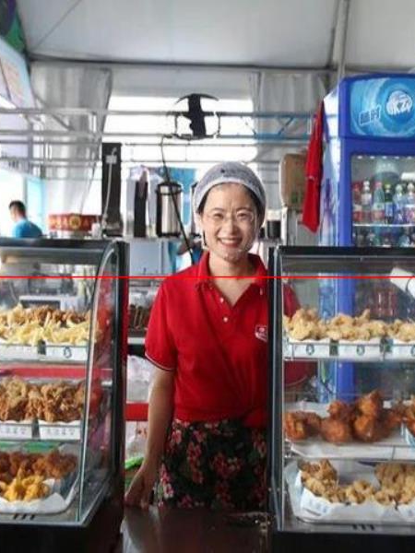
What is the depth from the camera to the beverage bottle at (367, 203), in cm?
478.1
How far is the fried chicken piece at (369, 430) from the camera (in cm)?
153.0
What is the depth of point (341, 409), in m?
1.583
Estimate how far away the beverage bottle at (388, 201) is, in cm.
477.7
